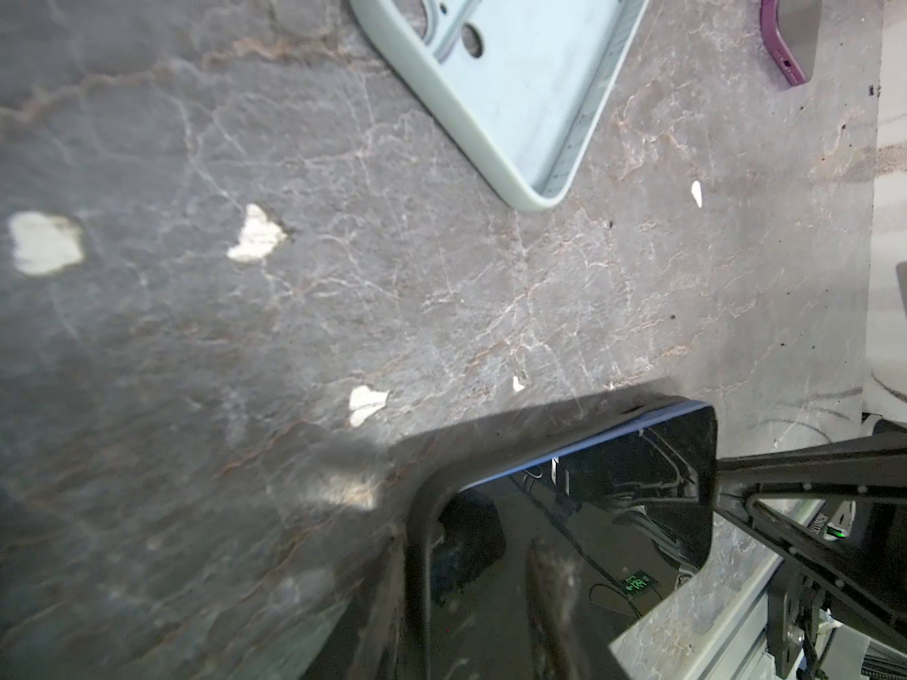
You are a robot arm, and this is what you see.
Question: My fingers vs the phone at column 609, row 492: how far apart, left to right?
A) left: 5 cm
B) right: 5 cm
Answer: B) right: 5 cm

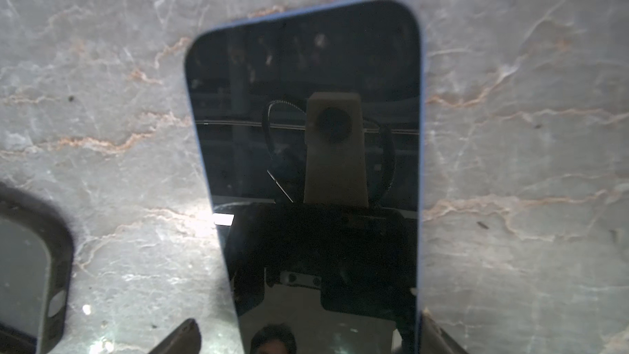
Question: My fingers vs the black phone case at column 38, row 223: how far apart, left to right?
A) right: 11 cm
B) left: 11 cm
Answer: B) left: 11 cm

